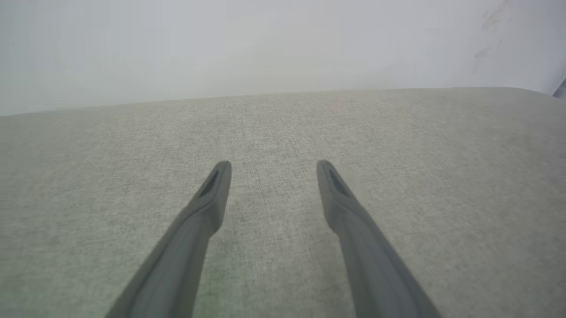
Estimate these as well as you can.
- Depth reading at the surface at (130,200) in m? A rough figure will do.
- Approx. 0.14 meters.
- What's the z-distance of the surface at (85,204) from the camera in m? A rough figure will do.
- Approx. 0.14 meters.
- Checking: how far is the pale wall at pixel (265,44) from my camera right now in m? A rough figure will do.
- Approx. 0.45 meters.
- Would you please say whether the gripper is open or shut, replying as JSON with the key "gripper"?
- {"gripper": "open"}
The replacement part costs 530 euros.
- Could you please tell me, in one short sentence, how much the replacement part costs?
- The replacement part costs 530 euros.
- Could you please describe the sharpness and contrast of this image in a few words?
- Slightly soft, hazy and low in contrast
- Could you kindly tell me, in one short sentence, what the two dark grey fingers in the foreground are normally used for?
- They are normally used for grasping and holding objects.
